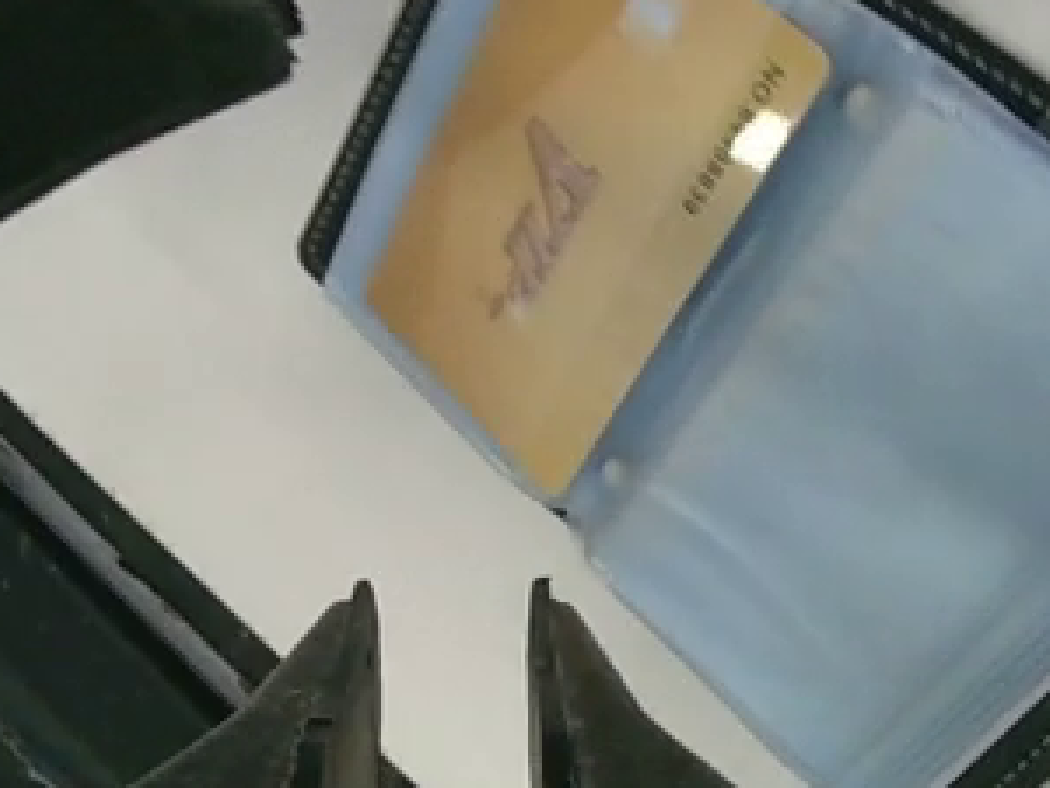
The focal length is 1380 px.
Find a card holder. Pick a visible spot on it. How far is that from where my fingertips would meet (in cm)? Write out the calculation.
Where the fingertips would meet: pixel (453, 634), depth ~ 14.9 cm
Card holder: pixel (946, 460), depth ~ 19.0 cm
Ahead = object depth - fingertip depth = 19.0 - 14.9 = 4.1 cm
Right of the fingertips ~ 6.6 cm
Down from the fingertips ~ -1.9 cm
Straight-line distance = sqrt(ahead**2 + right**2 + down**2) = sqrt(4.1**2 + 6.6**2 + (-1.9)**2) = 8.0 cm
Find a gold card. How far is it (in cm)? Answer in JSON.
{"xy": [628, 96], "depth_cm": 20.1}
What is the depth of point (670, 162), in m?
0.20
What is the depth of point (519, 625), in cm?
25.5
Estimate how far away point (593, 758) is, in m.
0.10
